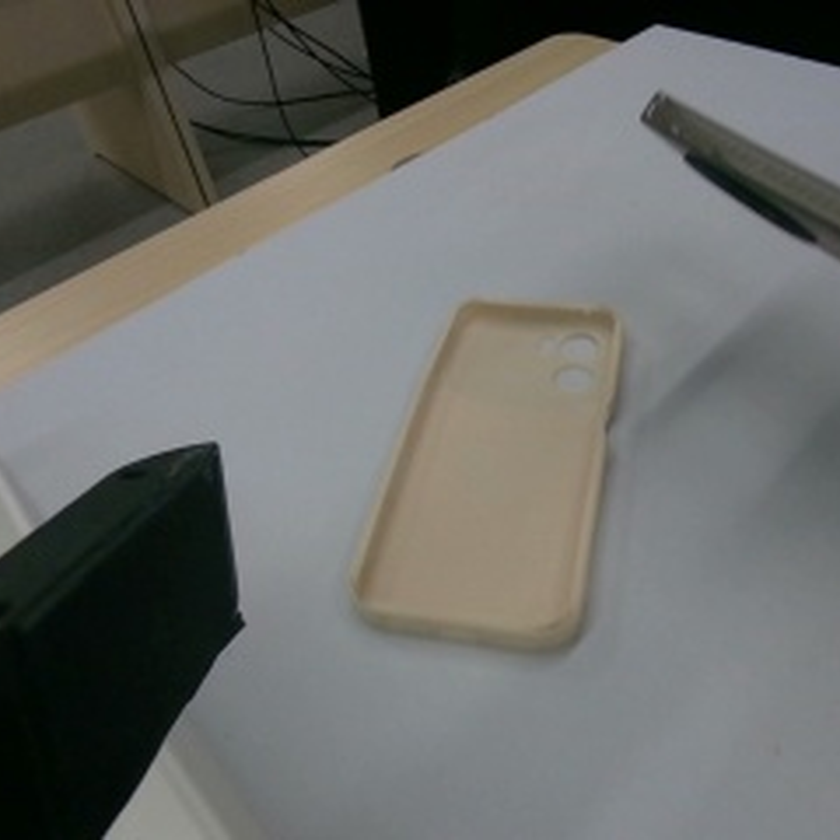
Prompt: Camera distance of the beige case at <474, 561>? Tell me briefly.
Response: Seen from the camera, the beige case at <474, 561> lies at a depth of 27.6 cm.

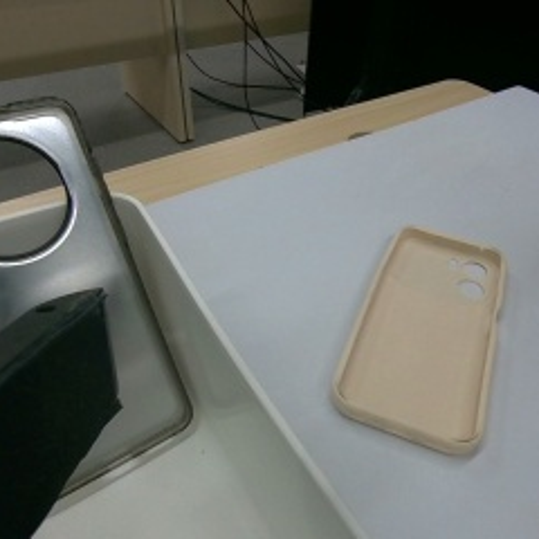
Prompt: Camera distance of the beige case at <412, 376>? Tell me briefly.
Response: Seen from the camera, the beige case at <412, 376> lies at a depth of 28.1 cm.

